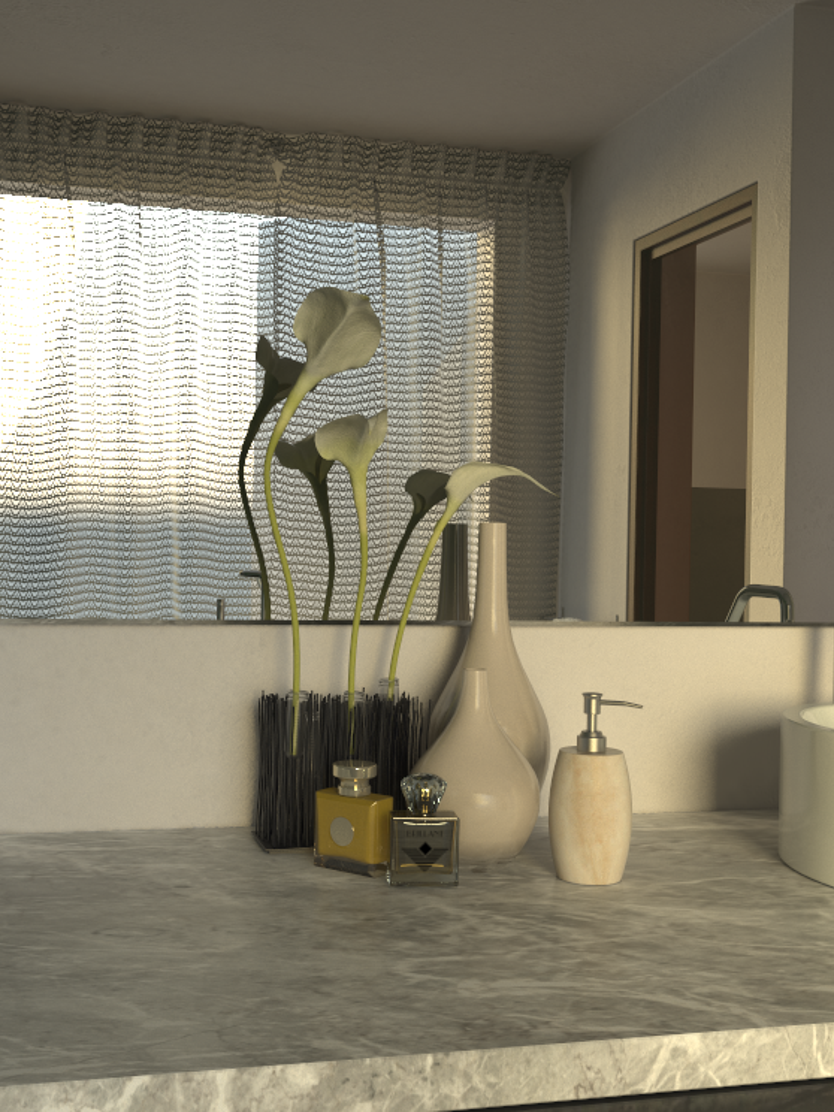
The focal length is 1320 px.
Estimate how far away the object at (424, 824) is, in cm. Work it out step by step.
Opposite edges: (424, 773), (422, 885)
Actual span: about 9.3 cm
Span in the image = sqrt((424 - 422)^2 + (885 - 773)^2) = 112 px
Depth = focal length * actual span / span in the image = 1320 * 9.3 / 112 = 109.6 cm
